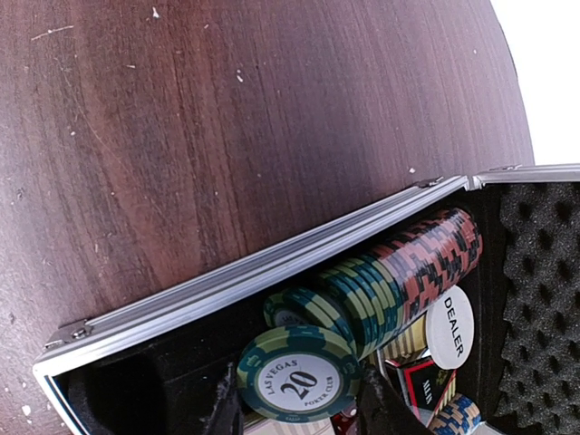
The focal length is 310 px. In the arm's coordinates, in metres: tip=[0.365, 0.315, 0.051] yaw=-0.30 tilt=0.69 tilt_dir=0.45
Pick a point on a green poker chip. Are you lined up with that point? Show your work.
Green poker chip: at (299, 372)
Spot straight below the gripper: (299, 379)
Offset right in the picture ≈ -0.004 m
Offset up in the picture ≈ 0.007 m
Picture right, in the arm's axes = (cos(yaw), sin(yaw)) = (cos(-0.30), sin(-0.30)) = (0.955, -0.296)
Picture up, in the arm's axes = (-sin(yaw), cos(yaw)) = (0.296, 0.955)
Move = offset right * picture right + offset up * picture up = -0.004 * (0.955, -0.296) + 0.007 * (0.296, 0.955) = (-0.002, 0.008) m
New position = tip + move = (0.365, 0.315) + (-0.002, 0.008) = (0.363, 0.323) m
Distance to move = sqrt((-0.002)^2 + 0.008^2) = 0.008 m
Lined up (within 0.02 m)? 0.008 < 0.02, so yes
